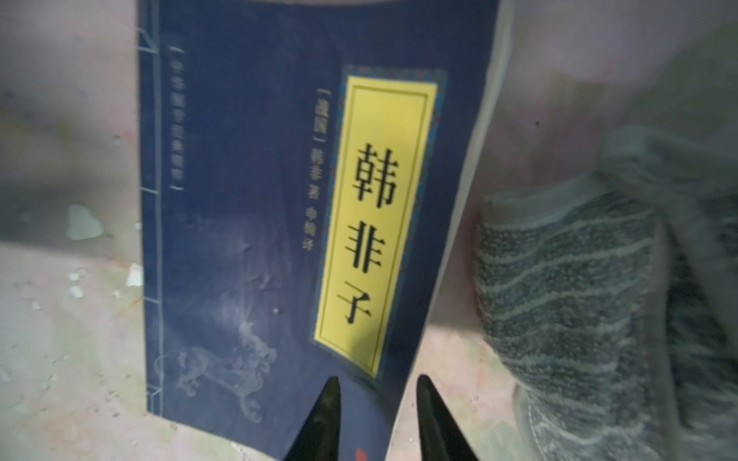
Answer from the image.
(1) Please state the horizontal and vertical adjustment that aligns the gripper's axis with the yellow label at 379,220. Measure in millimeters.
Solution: 1 mm left, 48 mm up.
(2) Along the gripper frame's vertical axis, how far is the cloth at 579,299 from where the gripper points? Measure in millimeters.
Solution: 26 mm up.
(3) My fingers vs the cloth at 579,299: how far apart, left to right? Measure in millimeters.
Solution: 72 mm right.
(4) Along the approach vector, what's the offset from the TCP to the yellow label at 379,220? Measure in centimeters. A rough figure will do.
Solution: Approx. 3 cm.
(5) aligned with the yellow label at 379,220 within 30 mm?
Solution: No.
